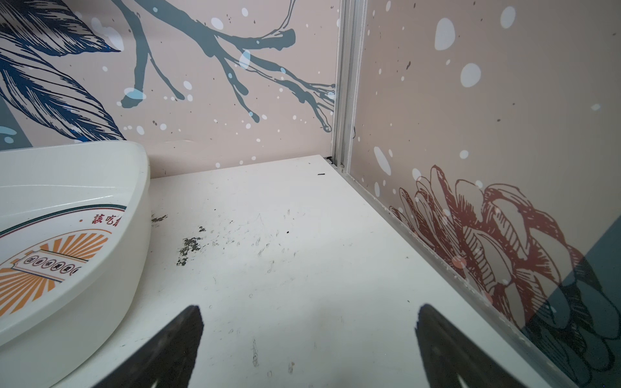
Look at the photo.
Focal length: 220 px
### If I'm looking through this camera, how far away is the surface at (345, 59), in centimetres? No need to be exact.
About 45 centimetres

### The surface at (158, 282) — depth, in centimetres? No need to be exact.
About 24 centimetres

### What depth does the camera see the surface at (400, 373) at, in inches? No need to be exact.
About 7 inches

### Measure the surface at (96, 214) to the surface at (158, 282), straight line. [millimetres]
About 155 millimetres

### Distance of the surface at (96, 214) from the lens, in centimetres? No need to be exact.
About 30 centimetres

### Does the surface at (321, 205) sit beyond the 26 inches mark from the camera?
No

